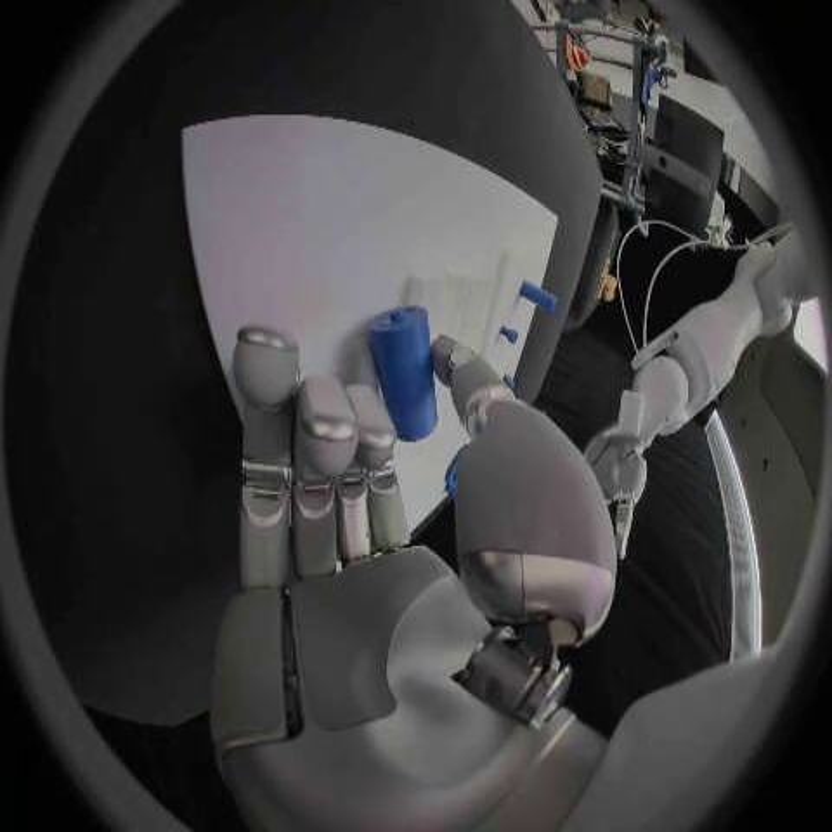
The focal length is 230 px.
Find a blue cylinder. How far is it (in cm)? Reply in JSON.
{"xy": [399, 338], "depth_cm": 12.8}
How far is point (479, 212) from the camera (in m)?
0.152
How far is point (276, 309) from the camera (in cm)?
9.2
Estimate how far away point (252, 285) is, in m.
0.079
